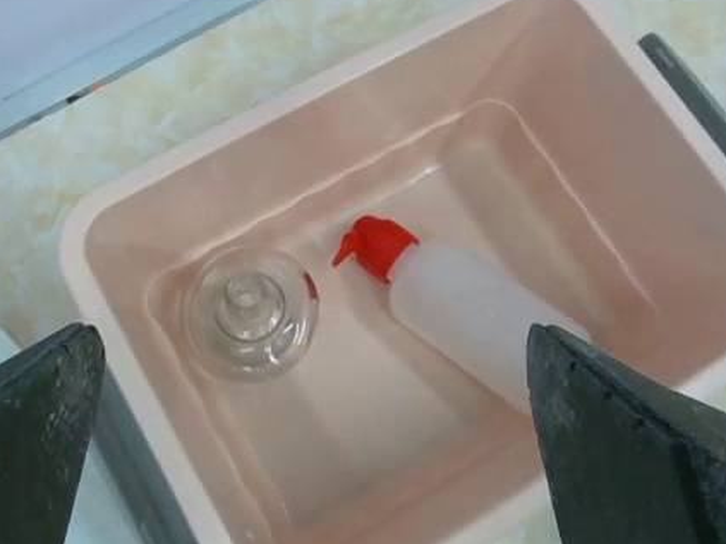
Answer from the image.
Checking point (550, 107) against point (613, 79), the one with less depth is point (613, 79).
Along the camera's viewing axis, point (110, 265) is 14 inches out.
The distance of point (467, 57) from point (110, 265) is about 9 inches.
Comparing how far point (548, 108) and point (160, 477) are from the camera, the farther is point (548, 108).
In this photo, of point (467, 57) and point (74, 12), the more distant one is point (74, 12).
